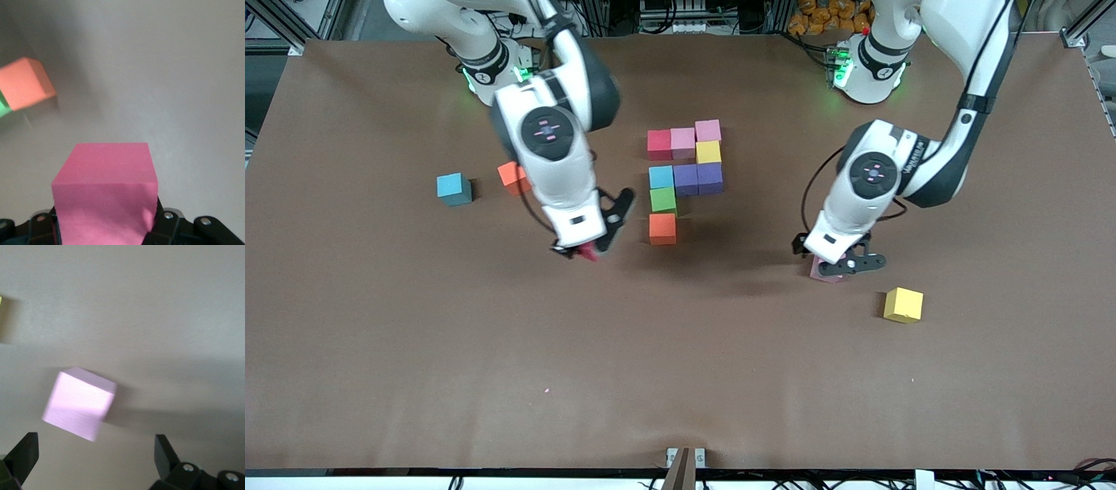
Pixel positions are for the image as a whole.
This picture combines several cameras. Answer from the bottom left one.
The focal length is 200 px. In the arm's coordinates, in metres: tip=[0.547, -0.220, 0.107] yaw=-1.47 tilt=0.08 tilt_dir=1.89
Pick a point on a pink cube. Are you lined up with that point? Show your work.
Pink cube: at (78, 403)
Where the gripper would land: (108, 406)
Error right in the image: about -0.027 m
Error up in the image: about 0.021 m
Image right, in the arm's axes = (cos(yaw), sin(yaw)) = (cos(-1.47), sin(-1.47)) = (0.101, -0.995)
Image up, in the arm's axes = (-sin(yaw), cos(yaw)) = (0.995, 0.101)
Move = error right * image right + error up * image up = -0.027 * (0.101, -0.995) + 0.021 * (0.995, 0.101) = (0.018, 0.029) m
Goal = tip + move = (0.547, -0.220) + (0.018, 0.029) = (0.565, -0.191) m
Distance to move = sqrt(0.018^2 + 0.029^2) = 0.034 m
Lined up (within 0.02 m)? 0.034 >= 0.02, so no
